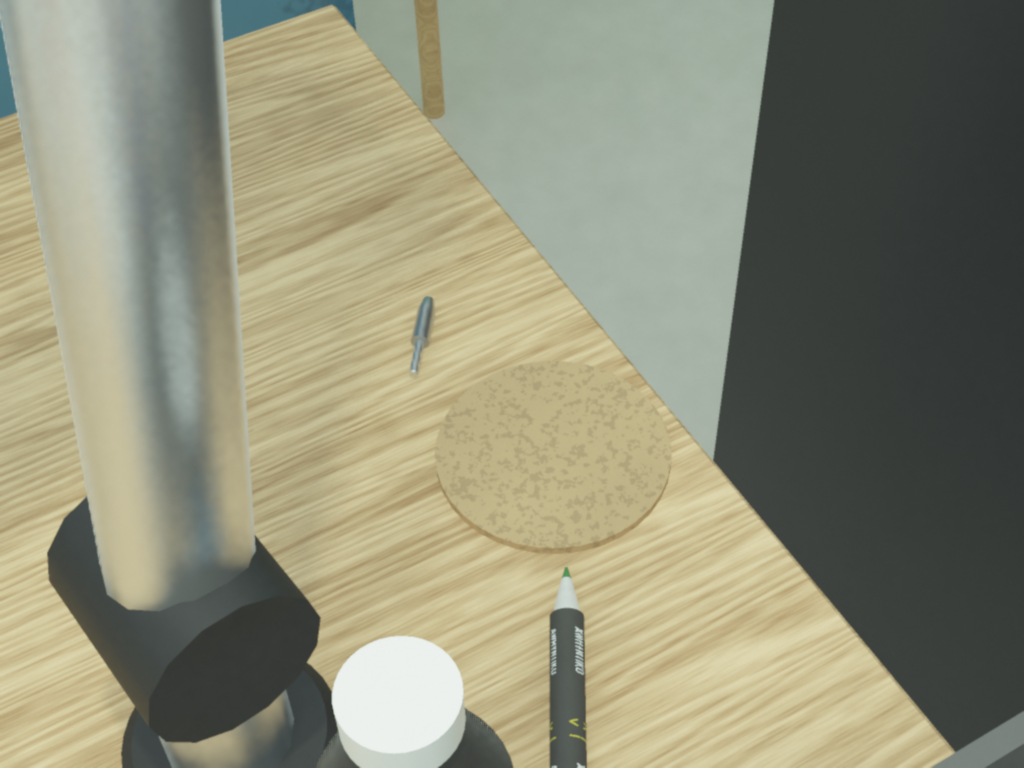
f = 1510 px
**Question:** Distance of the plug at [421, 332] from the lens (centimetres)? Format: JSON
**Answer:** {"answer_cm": 63.3}

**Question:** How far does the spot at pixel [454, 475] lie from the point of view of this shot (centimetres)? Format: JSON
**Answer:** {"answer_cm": 58.9}

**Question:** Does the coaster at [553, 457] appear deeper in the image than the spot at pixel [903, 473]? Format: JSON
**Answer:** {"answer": false}

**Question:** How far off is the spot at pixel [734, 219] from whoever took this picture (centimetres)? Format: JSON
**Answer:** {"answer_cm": 178.3}

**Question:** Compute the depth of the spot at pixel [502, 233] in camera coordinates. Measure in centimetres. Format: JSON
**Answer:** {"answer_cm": 68.2}

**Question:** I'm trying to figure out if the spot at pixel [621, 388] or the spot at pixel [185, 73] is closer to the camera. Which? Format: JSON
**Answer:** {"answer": "spot at pixel [185, 73]"}

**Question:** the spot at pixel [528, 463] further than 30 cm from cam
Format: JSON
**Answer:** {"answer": true}

